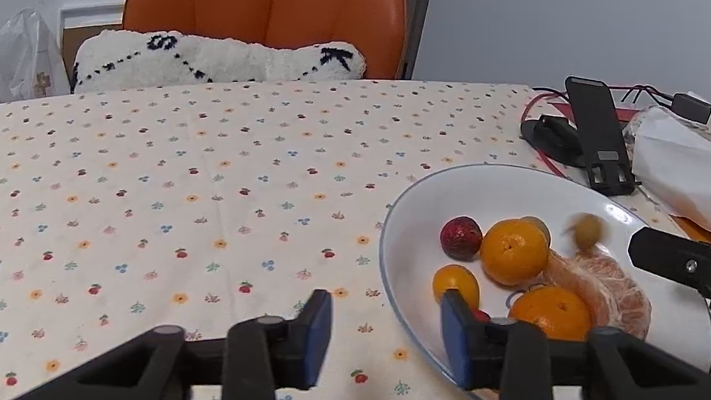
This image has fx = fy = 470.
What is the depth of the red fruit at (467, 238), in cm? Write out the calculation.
Real span ≈ 2.5 cm
Endpoints: (440, 238), (482, 238)
Span in pixels = 482 - 440 = 42 px
Depth = focal length × real span / span in pixels = 470 × 2.5 / 42 = 28.0 cm
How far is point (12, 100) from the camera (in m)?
1.089
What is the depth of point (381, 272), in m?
0.215
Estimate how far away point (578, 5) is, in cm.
105.5
